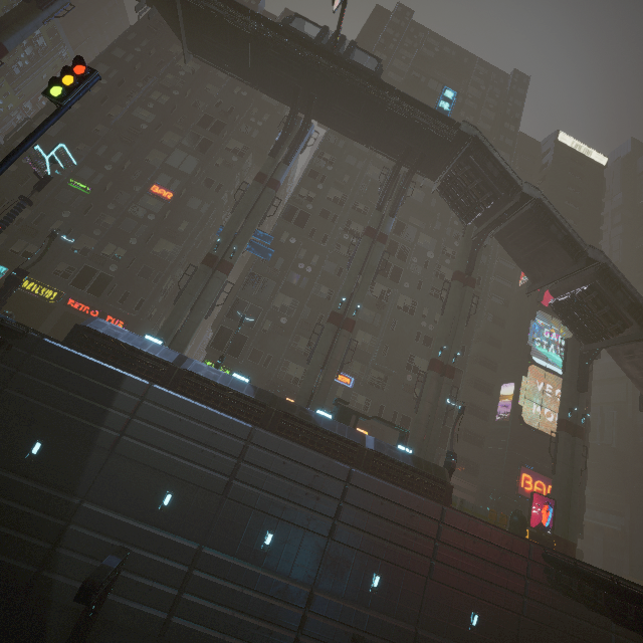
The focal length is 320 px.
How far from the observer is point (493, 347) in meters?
38.9

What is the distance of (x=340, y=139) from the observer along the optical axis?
38406 millimetres

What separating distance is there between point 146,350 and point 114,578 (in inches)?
412

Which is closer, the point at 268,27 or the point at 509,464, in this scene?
the point at 268,27

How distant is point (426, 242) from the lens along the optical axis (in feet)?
127

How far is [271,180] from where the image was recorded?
1101 inches

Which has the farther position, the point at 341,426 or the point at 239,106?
the point at 239,106

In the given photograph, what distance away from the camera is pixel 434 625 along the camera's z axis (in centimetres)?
1705

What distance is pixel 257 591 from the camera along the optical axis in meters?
15.6

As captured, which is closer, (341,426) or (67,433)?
(67,433)

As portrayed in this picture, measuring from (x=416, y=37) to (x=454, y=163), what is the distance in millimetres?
37300

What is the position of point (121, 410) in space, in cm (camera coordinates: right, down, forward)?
(-1035, 459, 1659)

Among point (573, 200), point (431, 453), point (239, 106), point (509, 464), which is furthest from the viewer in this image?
point (573, 200)

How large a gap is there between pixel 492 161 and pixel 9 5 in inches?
3008

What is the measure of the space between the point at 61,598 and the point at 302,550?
1066 centimetres

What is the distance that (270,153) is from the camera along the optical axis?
28.5m

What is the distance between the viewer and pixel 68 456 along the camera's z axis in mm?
15648

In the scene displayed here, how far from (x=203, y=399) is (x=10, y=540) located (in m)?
9.60

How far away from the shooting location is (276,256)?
3192 cm

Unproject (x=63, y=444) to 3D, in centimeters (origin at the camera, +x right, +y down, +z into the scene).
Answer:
(-1262, 603, 1574)

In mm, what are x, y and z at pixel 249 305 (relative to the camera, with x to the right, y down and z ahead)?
(-6679, -1448, 29891)

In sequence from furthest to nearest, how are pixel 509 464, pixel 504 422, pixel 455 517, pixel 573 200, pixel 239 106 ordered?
pixel 573 200
pixel 239 106
pixel 504 422
pixel 509 464
pixel 455 517

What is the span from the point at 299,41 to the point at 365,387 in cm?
2956
